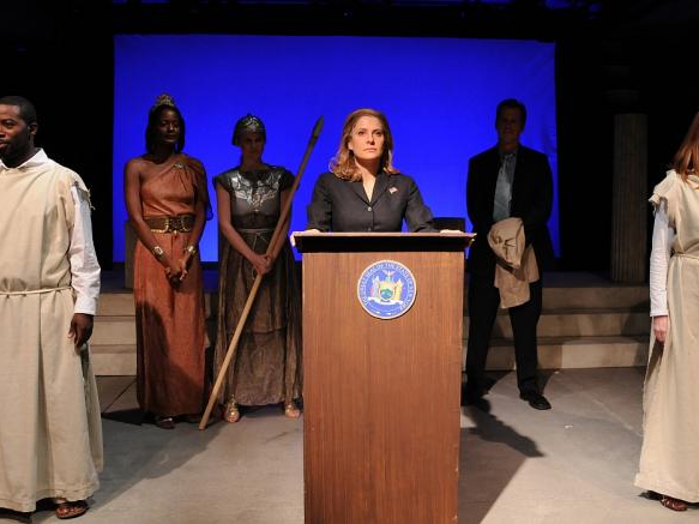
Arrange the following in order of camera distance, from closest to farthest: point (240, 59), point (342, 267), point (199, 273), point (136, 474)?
point (342, 267), point (136, 474), point (199, 273), point (240, 59)

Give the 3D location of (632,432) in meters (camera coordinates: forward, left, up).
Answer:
(4.04, -1.47, -0.89)

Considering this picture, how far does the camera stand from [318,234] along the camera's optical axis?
2349 mm

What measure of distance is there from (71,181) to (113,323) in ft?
8.77

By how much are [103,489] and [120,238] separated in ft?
15.7

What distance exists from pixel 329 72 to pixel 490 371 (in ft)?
11.9

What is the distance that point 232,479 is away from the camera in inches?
135

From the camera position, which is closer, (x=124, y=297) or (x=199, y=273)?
(x=199, y=273)

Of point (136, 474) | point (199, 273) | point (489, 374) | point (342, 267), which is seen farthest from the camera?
point (489, 374)

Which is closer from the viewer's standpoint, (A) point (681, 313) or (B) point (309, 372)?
(B) point (309, 372)

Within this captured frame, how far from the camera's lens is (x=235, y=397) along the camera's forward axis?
4382 mm

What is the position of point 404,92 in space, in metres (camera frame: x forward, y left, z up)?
(7.60, -0.54, 1.64)

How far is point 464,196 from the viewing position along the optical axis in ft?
25.1

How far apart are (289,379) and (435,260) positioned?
85.3 inches

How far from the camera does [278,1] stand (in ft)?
24.3

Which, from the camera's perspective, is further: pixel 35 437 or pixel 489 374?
pixel 489 374

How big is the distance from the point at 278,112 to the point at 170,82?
1071 millimetres

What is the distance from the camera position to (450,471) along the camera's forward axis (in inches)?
100

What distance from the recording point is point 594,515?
9.91ft

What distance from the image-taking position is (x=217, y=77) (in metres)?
7.57

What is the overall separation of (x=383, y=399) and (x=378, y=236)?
534 mm

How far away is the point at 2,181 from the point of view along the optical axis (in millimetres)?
2995

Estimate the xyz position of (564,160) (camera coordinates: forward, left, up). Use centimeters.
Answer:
(768, -212, 101)
